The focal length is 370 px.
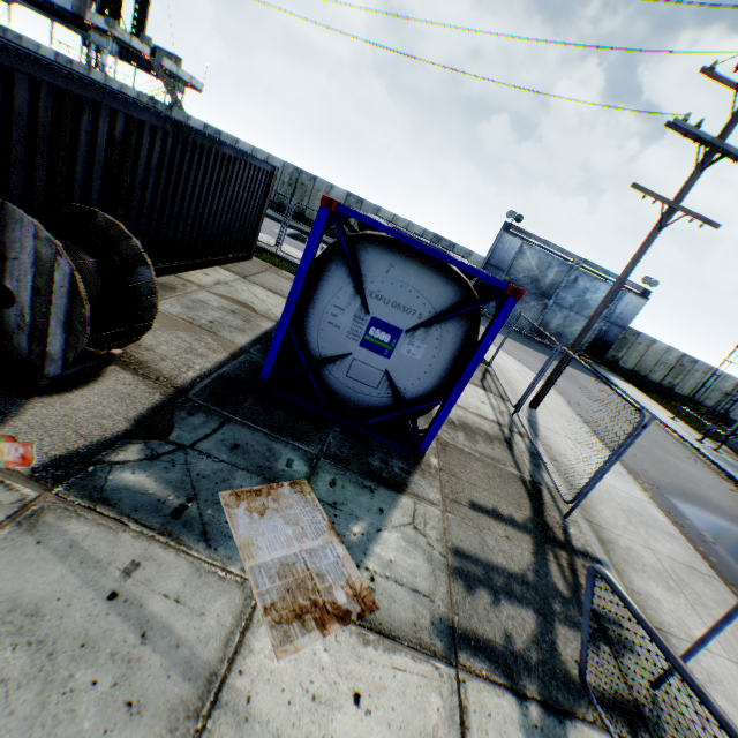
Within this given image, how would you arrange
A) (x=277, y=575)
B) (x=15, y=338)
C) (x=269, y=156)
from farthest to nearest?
(x=269, y=156) > (x=15, y=338) > (x=277, y=575)

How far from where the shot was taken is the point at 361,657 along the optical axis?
303cm

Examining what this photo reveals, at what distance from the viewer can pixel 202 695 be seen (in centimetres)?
242

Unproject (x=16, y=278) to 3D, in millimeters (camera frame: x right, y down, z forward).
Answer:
(-3433, -882, 3596)

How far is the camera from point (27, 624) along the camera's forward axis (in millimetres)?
2371

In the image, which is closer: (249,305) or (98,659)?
(98,659)

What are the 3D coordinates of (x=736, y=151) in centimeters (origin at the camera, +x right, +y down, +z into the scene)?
(822, -486, 826)

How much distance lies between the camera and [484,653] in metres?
3.53

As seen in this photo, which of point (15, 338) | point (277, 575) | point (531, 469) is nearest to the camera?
point (277, 575)

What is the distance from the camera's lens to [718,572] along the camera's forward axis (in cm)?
740

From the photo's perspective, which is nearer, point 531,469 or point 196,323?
point 196,323

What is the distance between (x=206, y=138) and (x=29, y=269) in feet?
18.2

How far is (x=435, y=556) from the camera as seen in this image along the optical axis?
4336 millimetres

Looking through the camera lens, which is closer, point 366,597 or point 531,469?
point 366,597

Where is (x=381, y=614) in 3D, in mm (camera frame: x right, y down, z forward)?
(113, 2280, 3434)

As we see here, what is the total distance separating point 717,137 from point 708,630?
10.2 meters

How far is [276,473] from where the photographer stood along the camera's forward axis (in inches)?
174

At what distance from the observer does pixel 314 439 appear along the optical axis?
5309mm

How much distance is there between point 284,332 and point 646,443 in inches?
591

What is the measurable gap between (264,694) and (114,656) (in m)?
1.02

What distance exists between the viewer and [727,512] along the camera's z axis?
10914 mm

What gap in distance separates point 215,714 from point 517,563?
384cm

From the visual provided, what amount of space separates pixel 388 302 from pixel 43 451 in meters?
4.13
